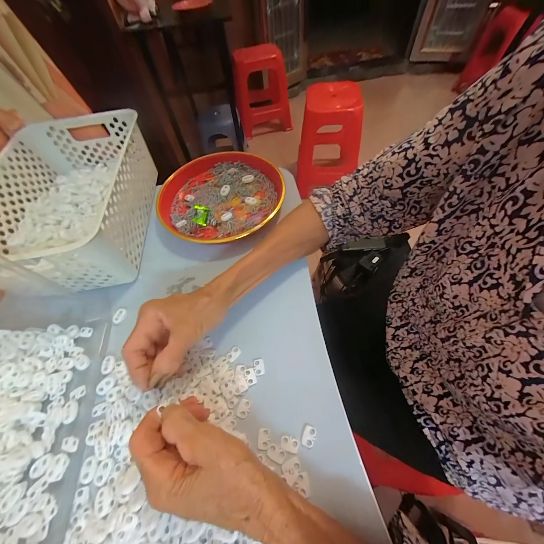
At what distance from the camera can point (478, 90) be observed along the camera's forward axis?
0.20 m

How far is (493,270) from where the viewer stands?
21.5cm

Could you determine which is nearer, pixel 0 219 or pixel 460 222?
pixel 460 222

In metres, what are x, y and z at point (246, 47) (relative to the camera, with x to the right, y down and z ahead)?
(-0.197, -1.734, 1.837)

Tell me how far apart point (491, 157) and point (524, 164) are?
0.02 meters

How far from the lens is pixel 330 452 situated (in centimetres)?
23.4

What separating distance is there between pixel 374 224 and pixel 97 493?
43.2 centimetres

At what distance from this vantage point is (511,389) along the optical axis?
0.21m

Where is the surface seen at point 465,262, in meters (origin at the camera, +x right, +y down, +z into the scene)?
(0.193, -0.010, 0.238)

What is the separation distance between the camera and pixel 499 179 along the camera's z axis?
213mm

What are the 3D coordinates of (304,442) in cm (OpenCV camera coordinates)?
(3.3, 17.1, 24.0)

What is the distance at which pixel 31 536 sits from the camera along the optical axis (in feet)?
0.69

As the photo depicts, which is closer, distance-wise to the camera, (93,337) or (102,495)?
(102,495)

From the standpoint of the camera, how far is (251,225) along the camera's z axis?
0.40 meters

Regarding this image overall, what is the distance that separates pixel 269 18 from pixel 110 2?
943 millimetres

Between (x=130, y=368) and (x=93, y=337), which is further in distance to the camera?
(x=93, y=337)

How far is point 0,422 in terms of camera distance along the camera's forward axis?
0.25m

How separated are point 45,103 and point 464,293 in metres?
0.68

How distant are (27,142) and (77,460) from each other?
1.669 ft

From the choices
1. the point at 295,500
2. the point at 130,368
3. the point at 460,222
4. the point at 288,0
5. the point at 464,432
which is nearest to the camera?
the point at 295,500

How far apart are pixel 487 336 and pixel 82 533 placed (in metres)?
0.41

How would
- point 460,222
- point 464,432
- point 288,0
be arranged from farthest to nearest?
point 288,0 > point 464,432 > point 460,222

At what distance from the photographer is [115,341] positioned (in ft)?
1.04
